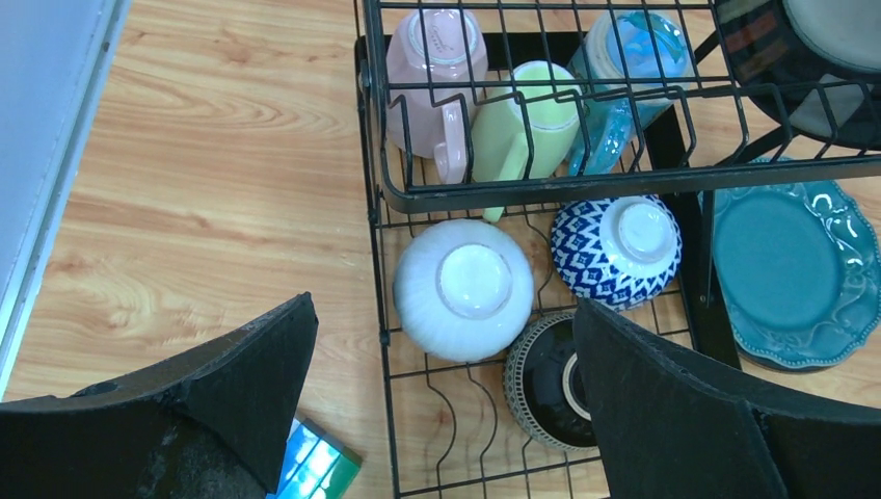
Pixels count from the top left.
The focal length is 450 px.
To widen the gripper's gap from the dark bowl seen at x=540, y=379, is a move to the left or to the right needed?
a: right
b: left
b
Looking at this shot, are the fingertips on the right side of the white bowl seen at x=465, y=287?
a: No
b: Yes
a
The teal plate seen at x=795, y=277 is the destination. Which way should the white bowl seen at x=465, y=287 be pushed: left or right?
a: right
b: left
a
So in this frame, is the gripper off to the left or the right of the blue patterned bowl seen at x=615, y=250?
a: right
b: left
b
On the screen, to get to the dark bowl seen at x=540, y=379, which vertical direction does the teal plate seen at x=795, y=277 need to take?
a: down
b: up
a
